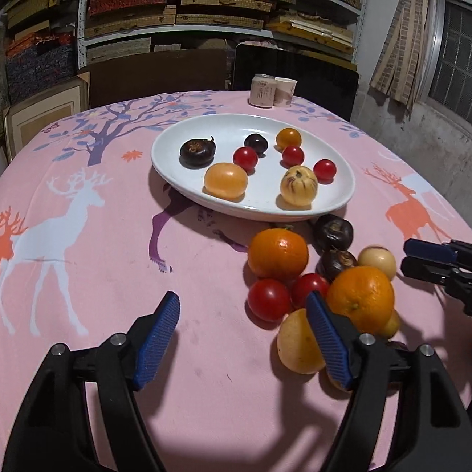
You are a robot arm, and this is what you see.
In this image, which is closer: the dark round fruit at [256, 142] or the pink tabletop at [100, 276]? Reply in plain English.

In the depth comparison of the dark round fruit at [256, 142] and the pink tabletop at [100, 276], the closer one is the pink tabletop.

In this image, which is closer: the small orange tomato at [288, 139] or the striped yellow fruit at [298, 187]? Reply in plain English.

In the depth comparison of the small orange tomato at [288, 139] and the striped yellow fruit at [298, 187], the closer one is the striped yellow fruit.

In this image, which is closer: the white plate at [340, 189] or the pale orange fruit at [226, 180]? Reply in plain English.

In the depth comparison of the white plate at [340, 189] and the pale orange fruit at [226, 180], the closer one is the pale orange fruit.

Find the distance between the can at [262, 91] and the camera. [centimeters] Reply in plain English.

In camera coordinates, the can at [262, 91] has a depth of 48.1 centimeters.

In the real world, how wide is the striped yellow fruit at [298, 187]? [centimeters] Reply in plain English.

The span of the striped yellow fruit at [298, 187] from edge to edge is 3.8 centimeters.

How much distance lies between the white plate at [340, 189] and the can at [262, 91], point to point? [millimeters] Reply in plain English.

The straight-line distance between the white plate at [340, 189] and the can at [262, 91] is 398 millimeters.

